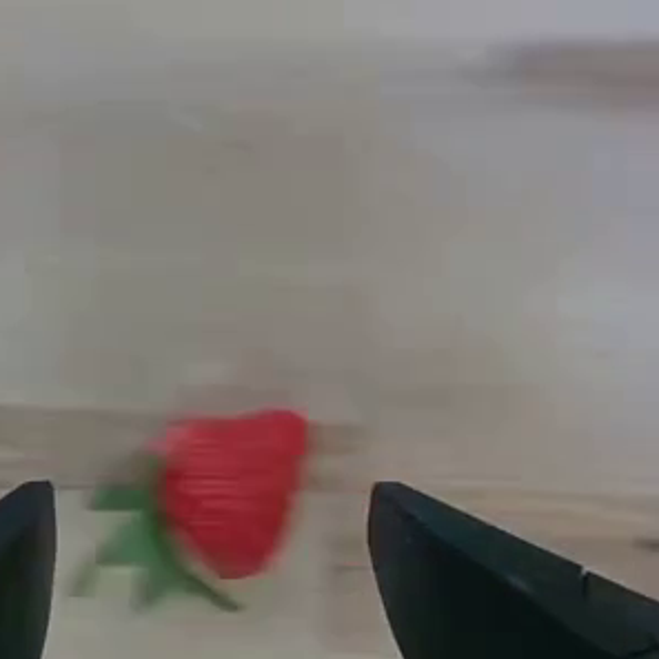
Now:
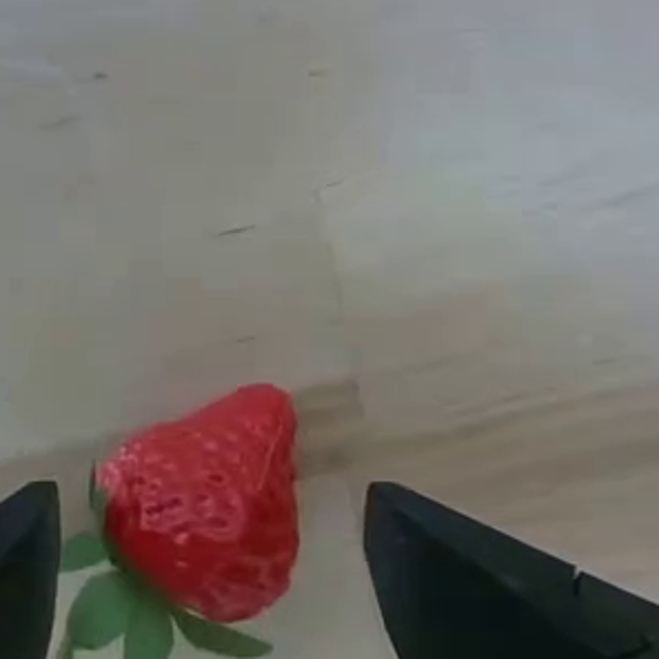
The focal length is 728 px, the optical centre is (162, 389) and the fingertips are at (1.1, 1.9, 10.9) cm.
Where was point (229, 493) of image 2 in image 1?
[252, 483]
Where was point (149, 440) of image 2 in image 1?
[201, 426]
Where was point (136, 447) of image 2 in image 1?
[189, 428]
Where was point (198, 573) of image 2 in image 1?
[213, 534]
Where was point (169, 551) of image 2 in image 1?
[196, 512]
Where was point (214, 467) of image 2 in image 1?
[246, 460]
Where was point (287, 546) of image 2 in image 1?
[279, 536]
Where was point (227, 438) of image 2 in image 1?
[260, 442]
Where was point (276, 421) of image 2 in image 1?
[296, 442]
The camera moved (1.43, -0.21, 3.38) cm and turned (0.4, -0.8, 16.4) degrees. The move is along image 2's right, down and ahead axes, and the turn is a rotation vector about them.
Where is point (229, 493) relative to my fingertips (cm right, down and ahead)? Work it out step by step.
Same point in image 1: (252, 483)
Lens distortion: small
Corrected for the turn = (252, 483) rotated by (-0.4, 0.8, -16.4) degrees = (286, 458)
Disparity in x = 286 - 229 = 57 px
Pixels from centre = 286 - 162 = 124 px
Depth = (focal length * move right - pixels from centre * move ahead) / disparity = (728 * 1.43 - 124 * 3.38) / 57 = (1041.04 - 419.12) / 57 = 621.92 / 57 = 10.9 cm
Right of the camera = (x - centre x) * depth / focal length = (229 - 162) * 10.9 / 728 = 1.0 cm
Down from the camera = (y - centre y) * depth / focal length = (493 - 389) * 10.9 / 728 = 1.6 cm
From the fingertips = (right, down, depth) - fingertips = (1.0, 1.6, 10.9) - (1.1, 1.9, 10.9) = (-0.1, -0.3, 0.0) cm
Would the fingertips close on that exact spot? yes
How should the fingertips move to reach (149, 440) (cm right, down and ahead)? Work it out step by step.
Same point in image 1: (201, 426)
Lens distortion: small
Corrected for the turn = (201, 426) rotated by (-0.4, 0.8, -16.4) degrees = (221, 417)
Disparity in x = 221 - 149 = 72 px
Pixels from centre = 221 - 162 = 59 px
Depth = (focal length * move right - pixels from centre * move ahead) / disparity = (728 * 1.43 - 59 * 3.38) / 72 = (1041.04 - 199.42) / 72 = 841.62 / 72 = 11.7 cm
Right of the camera = (x - centre x) * depth / focal length = (149 - 162) * 11.7 / 728 = -0.2 cm
Down from the camera = (y - centre y) * depth / focal length = (440 - 389) * 11.7 / 728 = 0.8 cm
From the fingertips = (right, down, depth) - fingertips = (-0.2, 0.8, 11.7) - (1.1, 1.9, 10.9) = (-1.3, -1.1, 0.8) cm
Would the fingertips close on that exact spot? maybe
